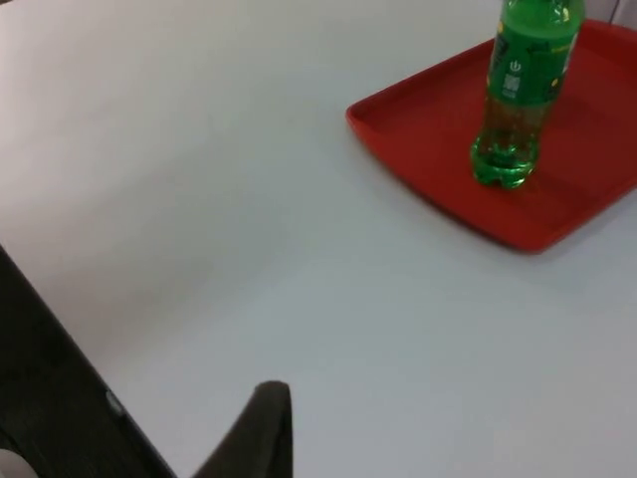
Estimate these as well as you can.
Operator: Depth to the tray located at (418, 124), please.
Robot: Its depth is about 64.6 cm.
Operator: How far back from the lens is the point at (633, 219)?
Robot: Its depth is about 55.2 cm.
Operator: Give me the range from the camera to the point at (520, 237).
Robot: Approximately 53.0 cm.
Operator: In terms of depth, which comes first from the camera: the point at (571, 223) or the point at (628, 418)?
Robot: The point at (628, 418).
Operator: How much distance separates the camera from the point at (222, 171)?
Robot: Approximately 60.2 cm.
